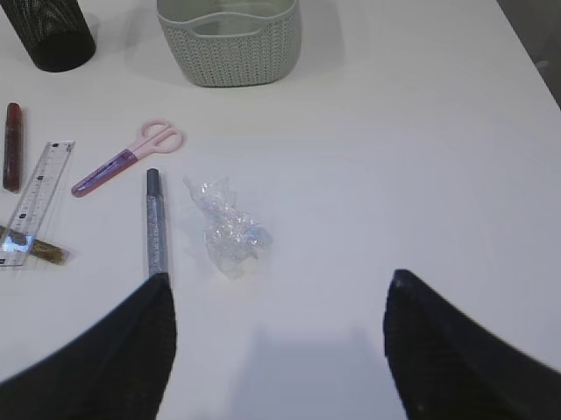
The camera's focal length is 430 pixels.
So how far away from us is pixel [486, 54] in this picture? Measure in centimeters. Approximately 53.1 centimeters.
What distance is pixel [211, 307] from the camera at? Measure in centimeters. I'd estimate 34.9 centimeters.
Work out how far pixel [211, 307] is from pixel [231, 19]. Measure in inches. Looks like 10.9 inches.
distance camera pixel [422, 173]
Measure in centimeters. Pixel [422, 173] sits about 42.4 centimeters away.
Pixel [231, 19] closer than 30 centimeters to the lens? nope
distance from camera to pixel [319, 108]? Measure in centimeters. Estimated at 48.7 centimeters.
